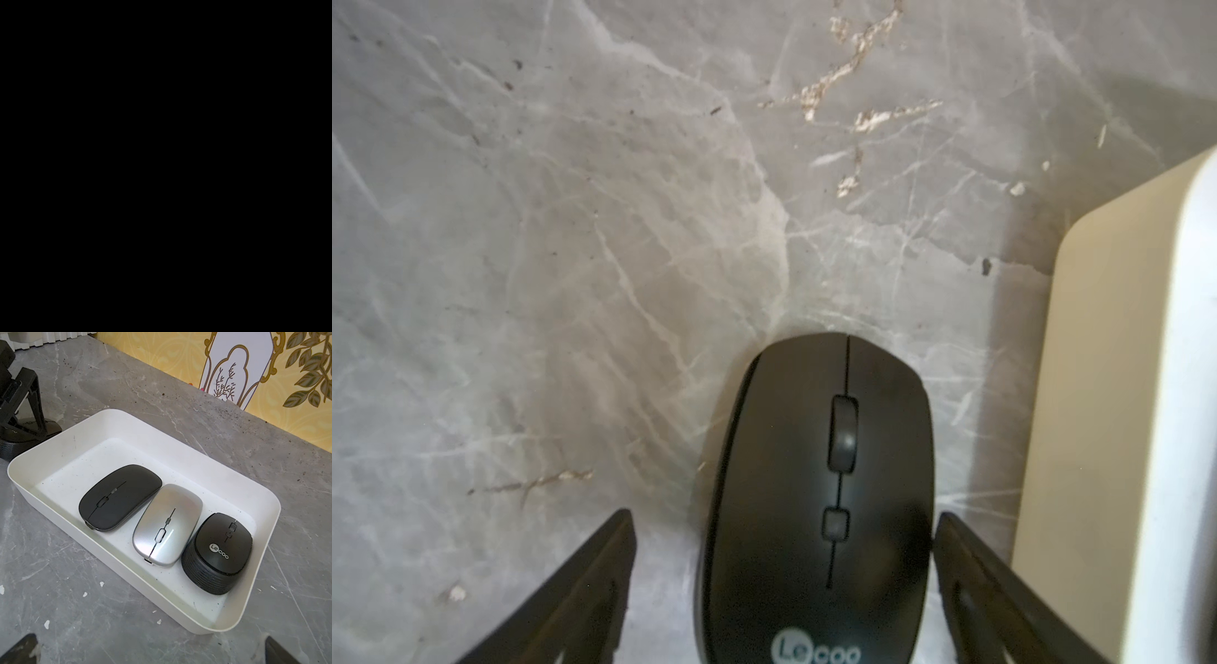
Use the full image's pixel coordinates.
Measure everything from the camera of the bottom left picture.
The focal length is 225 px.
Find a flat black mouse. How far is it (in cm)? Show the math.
Pixel: (119, 497)
Edge pixels: (104, 478), (133, 514)
Apparent size = √((133 - 104)² + (514 - 478)²) = 46 px
Real size ≈ 5.8 cm
Depth = focal length · real size / apparent size = 225 · 5.8 / 46 = 28.4 cm
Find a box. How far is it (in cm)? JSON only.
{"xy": [16, 469], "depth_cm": 25.8}
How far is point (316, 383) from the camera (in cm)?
44.1
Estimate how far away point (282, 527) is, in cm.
30.0
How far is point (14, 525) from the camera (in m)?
0.24
